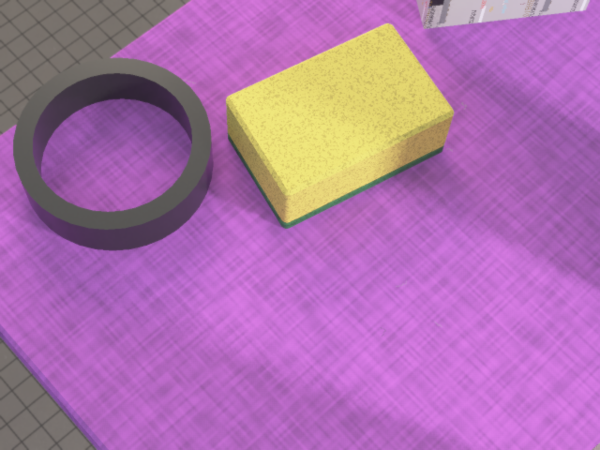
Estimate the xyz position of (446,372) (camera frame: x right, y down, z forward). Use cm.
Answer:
(6.8, 6.8, 51.7)

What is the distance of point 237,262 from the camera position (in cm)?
53.7

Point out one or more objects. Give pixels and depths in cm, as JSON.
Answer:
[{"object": "sponge", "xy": [337, 124], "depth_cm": 52.8}]

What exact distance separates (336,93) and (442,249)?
0.301ft

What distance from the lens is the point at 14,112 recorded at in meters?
1.537

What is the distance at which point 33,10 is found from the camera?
160.9cm

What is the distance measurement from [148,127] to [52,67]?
1051 mm

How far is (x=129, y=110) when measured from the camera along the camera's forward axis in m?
0.571

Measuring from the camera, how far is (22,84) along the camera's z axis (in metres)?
1.556

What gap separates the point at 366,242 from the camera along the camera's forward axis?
544 mm

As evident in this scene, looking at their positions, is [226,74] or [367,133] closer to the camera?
[367,133]

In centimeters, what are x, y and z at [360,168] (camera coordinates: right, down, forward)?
(2.9, -2.7, 52.9)

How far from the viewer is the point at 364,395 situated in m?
0.511

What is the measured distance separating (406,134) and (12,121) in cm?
110.1

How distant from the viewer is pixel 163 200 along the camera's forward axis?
523mm

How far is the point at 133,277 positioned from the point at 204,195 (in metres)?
0.054

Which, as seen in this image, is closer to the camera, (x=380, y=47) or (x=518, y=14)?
(x=380, y=47)

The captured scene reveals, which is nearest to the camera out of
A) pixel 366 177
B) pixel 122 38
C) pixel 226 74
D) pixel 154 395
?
pixel 154 395
